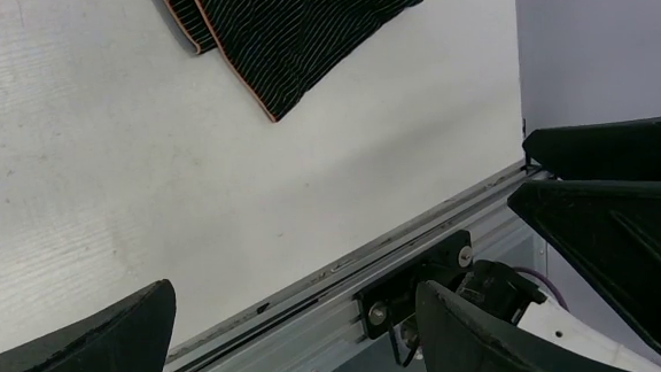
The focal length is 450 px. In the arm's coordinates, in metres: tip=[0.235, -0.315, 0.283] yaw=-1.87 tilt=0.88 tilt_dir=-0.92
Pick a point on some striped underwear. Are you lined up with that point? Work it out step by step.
Striped underwear: at (282, 16)
Going straight down, the gripper lands at: (118, 201)
Gap right in the picture ~ 0.143 m
Gap up in the picture ~ 0.155 m
Picture right, in the arm's axes = (cos(yaw), sin(yaw)) = (cos(-1.87), sin(-1.87)) = (-0.295, -0.956)
Picture up, in the arm's axes = (-sin(yaw), cos(yaw)) = (0.956, -0.295)
Move = gap right * picture right + gap up * picture up = 0.143 * (-0.295, -0.956) + 0.155 * (0.956, -0.295) = (0.106, -0.182) m
Target = tip + move = (0.235, -0.315) + (0.106, -0.182) = (0.341, -0.497) m
Length of the move = sqrt(0.106**2 + (-0.182)**2) = 0.211 m
Lined up (within 0.02 m)? 0.211 >= 0.02, so no
